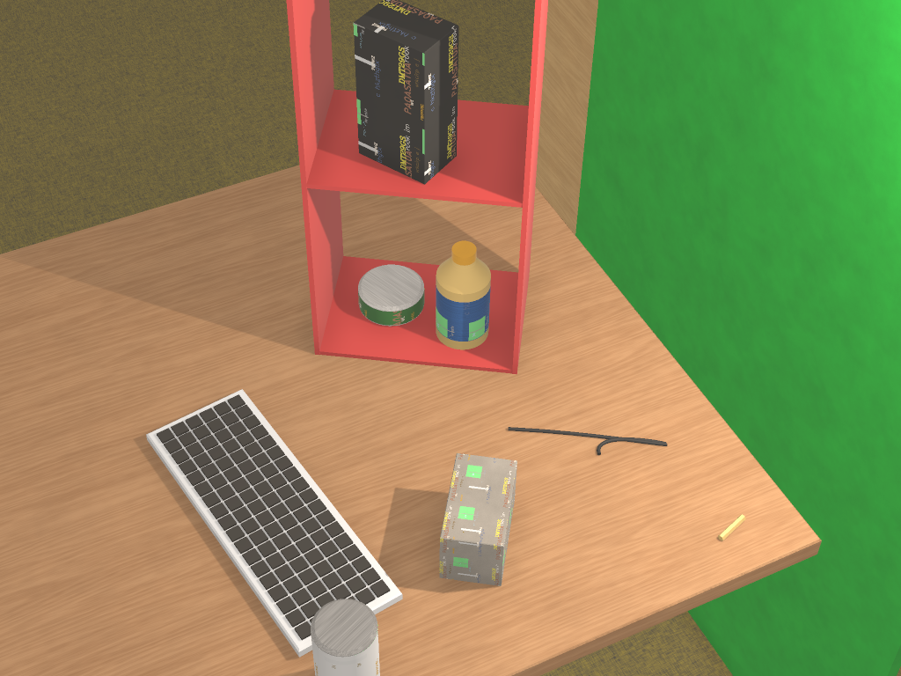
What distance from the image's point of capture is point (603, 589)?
5.368 feet

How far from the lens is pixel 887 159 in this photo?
5.543 ft

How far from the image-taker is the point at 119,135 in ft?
11.466

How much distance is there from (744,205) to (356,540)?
730mm

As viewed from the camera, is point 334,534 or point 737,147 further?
point 737,147

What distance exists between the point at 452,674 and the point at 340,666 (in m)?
0.157

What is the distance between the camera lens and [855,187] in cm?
176.2

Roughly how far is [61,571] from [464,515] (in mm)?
452

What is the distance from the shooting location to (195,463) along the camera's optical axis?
1733 mm

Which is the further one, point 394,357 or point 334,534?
point 394,357

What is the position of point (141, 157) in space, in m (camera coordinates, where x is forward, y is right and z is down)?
(3.443, -0.717, -0.419)

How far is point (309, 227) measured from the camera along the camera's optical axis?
1716 mm

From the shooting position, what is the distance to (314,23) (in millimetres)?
1624

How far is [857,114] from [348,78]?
2108 millimetres

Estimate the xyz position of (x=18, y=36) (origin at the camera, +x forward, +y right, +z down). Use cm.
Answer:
(376.3, -109.3, -76.4)

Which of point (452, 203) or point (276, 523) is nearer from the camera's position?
point (276, 523)

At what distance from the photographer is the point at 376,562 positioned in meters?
1.641

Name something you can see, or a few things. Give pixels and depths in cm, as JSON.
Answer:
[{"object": "keyboard", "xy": [269, 516], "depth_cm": 167.9}, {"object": "box", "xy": [406, 88], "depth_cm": 158.9}]
